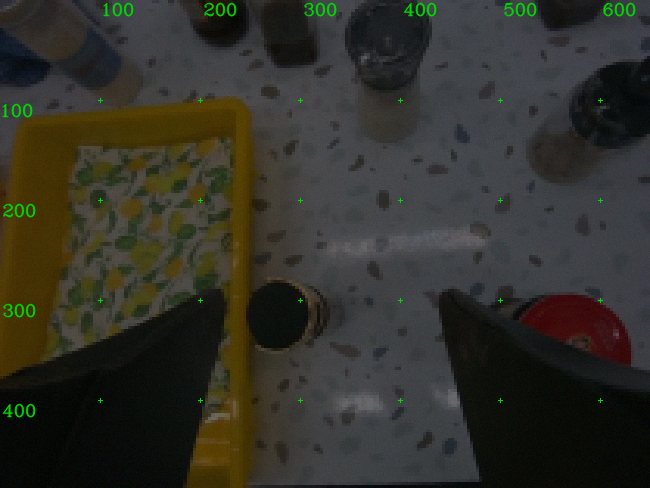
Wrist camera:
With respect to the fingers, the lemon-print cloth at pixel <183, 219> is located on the left.
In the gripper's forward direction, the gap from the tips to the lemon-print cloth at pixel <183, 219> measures 0.194 metres.
